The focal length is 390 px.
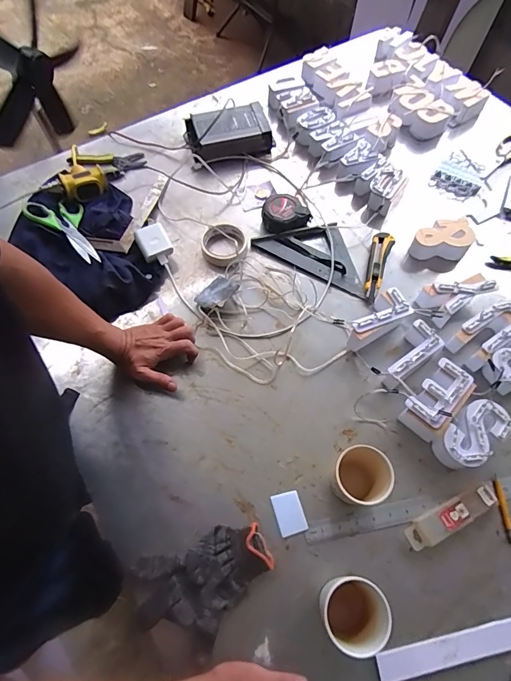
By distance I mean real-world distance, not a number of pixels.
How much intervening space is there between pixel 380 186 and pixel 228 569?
74.4 centimetres

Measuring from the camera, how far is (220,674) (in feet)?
1.44

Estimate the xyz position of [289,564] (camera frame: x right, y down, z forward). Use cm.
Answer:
(4.7, 31.0, 54.5)

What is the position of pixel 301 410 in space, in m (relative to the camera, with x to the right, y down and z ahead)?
(0.074, 0.114, 0.636)

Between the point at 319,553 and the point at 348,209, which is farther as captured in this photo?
the point at 348,209

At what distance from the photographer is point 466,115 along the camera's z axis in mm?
945

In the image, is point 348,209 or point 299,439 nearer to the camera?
point 299,439

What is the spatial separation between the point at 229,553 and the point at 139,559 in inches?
4.86

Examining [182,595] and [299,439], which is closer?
[182,595]

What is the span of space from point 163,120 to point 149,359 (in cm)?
64.4

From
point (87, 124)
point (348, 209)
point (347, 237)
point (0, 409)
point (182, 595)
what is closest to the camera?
point (0, 409)

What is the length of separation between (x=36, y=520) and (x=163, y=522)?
18.7 centimetres

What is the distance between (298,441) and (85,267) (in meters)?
0.47

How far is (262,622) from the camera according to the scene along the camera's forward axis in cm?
52.1

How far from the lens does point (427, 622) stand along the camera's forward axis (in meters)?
0.51

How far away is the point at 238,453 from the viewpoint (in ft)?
1.99

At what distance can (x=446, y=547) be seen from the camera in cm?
53.9

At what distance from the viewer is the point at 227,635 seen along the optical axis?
50.1 cm

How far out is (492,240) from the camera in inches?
31.97

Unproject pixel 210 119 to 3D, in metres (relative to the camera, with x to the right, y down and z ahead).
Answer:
(-0.102, -0.507, 0.902)

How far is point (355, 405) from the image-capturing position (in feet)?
2.08

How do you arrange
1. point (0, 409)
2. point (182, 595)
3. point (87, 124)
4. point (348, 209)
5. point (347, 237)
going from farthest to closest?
1. point (87, 124)
2. point (348, 209)
3. point (347, 237)
4. point (182, 595)
5. point (0, 409)

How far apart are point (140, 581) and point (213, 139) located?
33.20 inches
